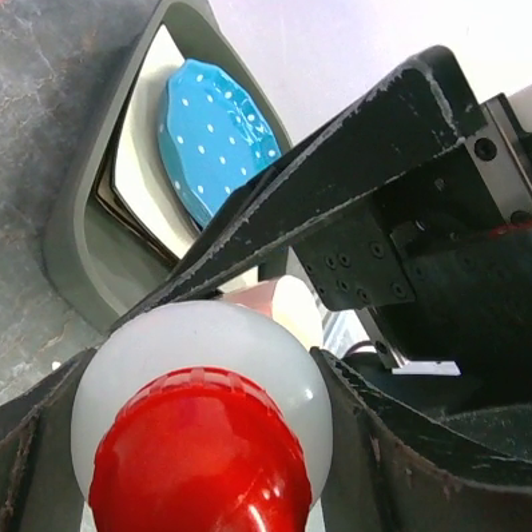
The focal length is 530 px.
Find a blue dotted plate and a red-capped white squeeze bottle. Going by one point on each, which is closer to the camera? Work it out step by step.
Blue dotted plate: pixel (217, 138), depth ≈ 51.6 cm
Red-capped white squeeze bottle: pixel (201, 412), depth ≈ 8.1 cm
Comparison: 8.1 < 51.6
Answer: red-capped white squeeze bottle
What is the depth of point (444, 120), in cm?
11.2
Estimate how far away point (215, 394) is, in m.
0.084
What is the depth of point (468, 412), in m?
0.137
